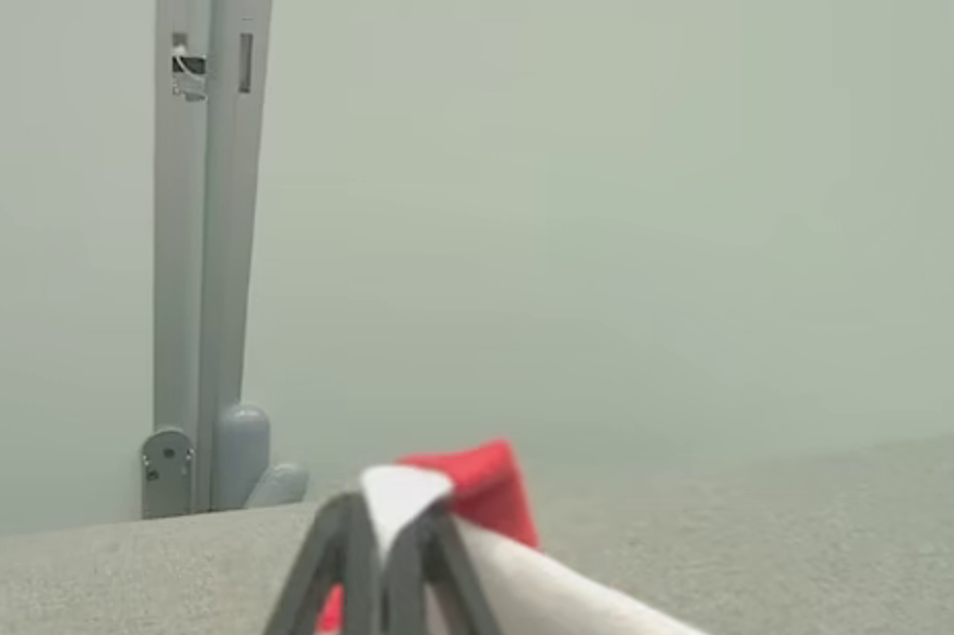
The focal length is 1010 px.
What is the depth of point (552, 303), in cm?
79.2
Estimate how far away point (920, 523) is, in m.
0.480
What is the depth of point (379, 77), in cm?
64.7
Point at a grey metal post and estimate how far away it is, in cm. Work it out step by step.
Pixel: (184, 130)
Endpoints: (154, 136), (259, 138)
Size in pixels = sqrt((259 - 154)^2 + (138 - 136)^2) = 105 px
Actual size: about 6.7 cm
Depth = focal length * actual size / size in pixels = 1010 * 6.7 / 105 = 64.4 cm
